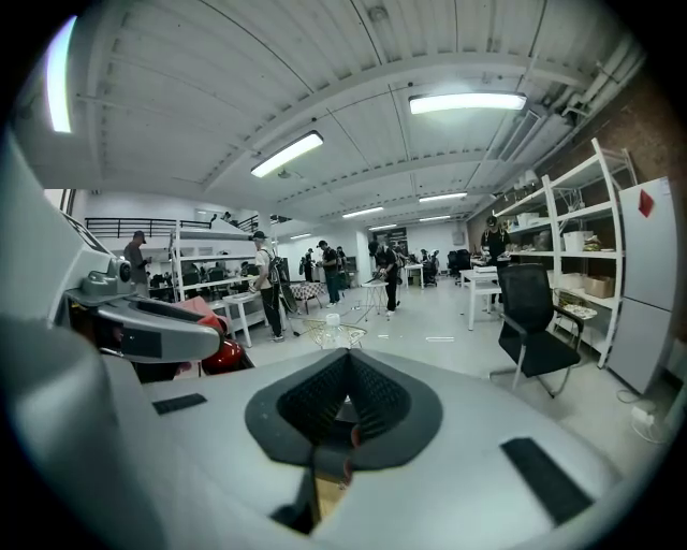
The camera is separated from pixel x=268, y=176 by 278cm.
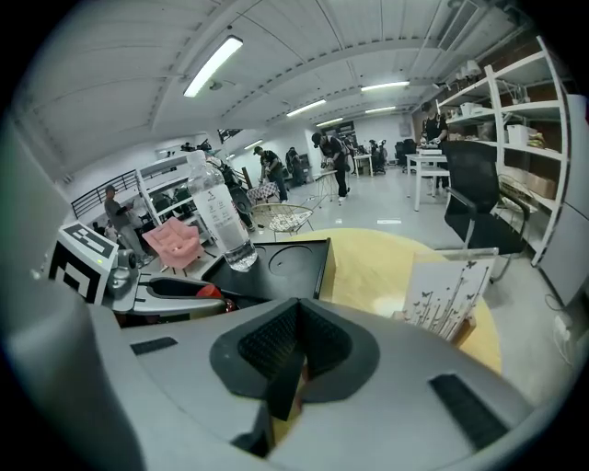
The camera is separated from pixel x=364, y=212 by 214cm.
